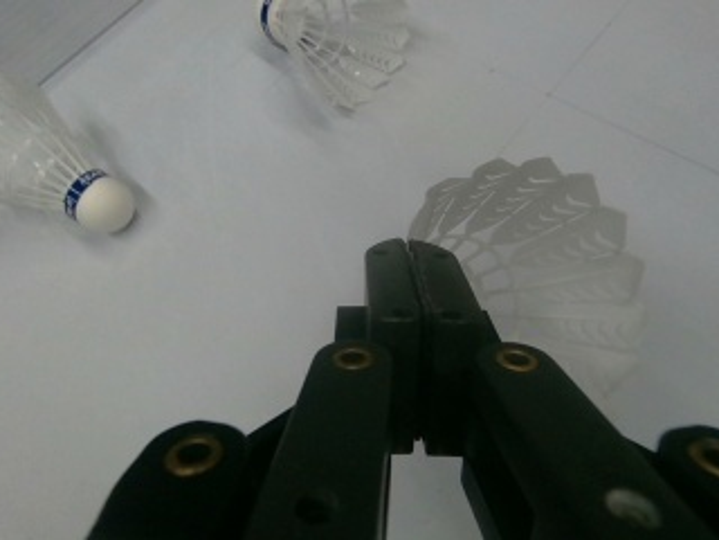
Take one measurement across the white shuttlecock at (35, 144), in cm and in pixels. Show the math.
Real size ~ 5.1 cm
Edges: (20, 203), (48, 99)
Apparent size = sqrt((48 - 20)**2 + (203 - 99)**2) = 108 px
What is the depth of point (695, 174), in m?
0.197
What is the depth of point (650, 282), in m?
0.182
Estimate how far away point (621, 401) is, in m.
0.167
